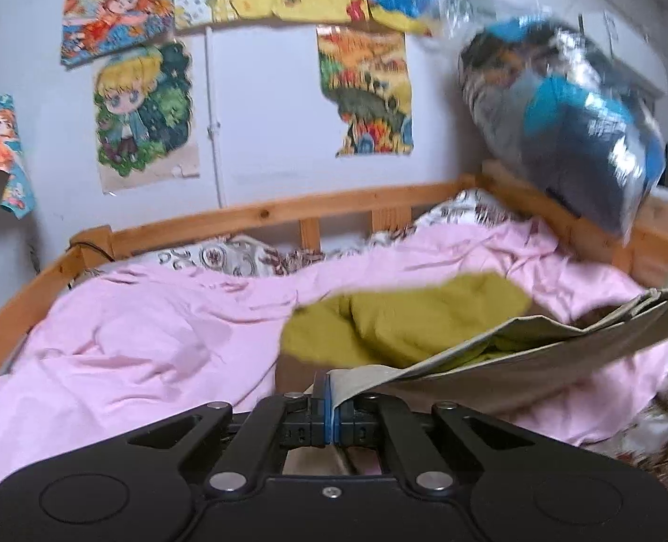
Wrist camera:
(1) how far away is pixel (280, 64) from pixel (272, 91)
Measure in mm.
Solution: 75 millimetres
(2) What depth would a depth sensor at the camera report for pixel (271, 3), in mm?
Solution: 691 millimetres
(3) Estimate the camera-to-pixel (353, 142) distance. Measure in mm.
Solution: 894 millimetres
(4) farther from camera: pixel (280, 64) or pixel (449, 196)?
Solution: pixel (449, 196)
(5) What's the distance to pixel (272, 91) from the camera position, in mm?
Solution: 789 millimetres
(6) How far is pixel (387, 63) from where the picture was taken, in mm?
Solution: 846 millimetres
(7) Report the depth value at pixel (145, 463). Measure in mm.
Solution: 57 millimetres
